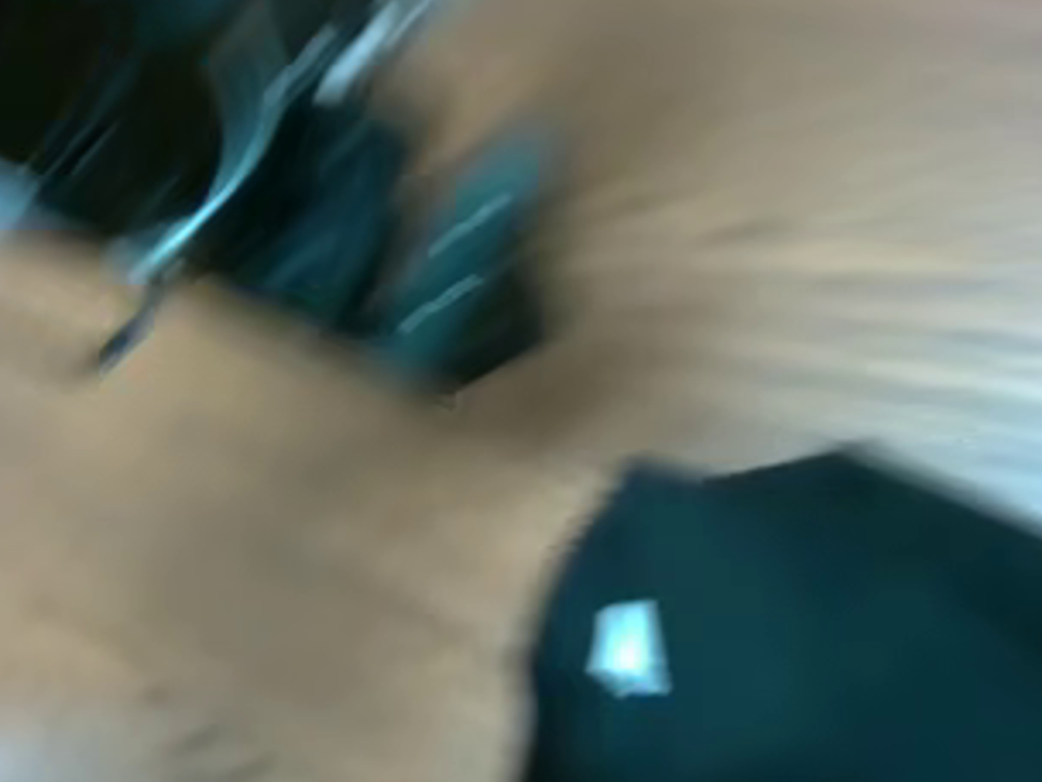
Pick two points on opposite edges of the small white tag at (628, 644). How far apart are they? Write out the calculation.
Real size ≈ 3.4 cm
Edges: (628, 601), (628, 694)
Size in pixels = 694 - 601 = 93 px
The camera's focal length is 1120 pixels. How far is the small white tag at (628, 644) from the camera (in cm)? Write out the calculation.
Depth = focal length × real size / size in pixels = 1120 × 3.4 / 93 = 40.9 cm
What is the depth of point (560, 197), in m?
0.474
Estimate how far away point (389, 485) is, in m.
0.482
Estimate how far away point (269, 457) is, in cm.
51.4
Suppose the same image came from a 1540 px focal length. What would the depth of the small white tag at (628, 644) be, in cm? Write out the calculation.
Depth = focal length × real size / size in pixels = 1540 × 3.4 / 93 = 56.3 cm
